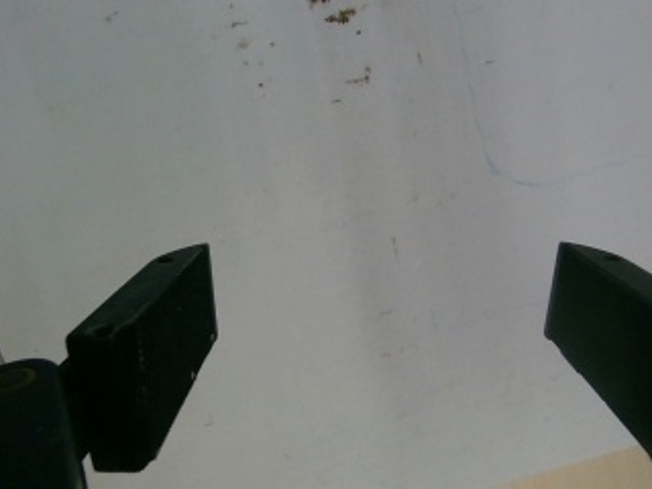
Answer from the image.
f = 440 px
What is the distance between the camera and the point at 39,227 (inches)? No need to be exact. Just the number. 10
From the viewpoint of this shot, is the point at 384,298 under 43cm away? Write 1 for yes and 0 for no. 1
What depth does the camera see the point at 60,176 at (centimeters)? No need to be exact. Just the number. 24
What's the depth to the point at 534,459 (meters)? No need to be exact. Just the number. 0.29
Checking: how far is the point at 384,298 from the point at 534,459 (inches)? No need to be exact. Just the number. 6
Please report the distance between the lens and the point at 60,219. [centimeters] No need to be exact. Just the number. 24
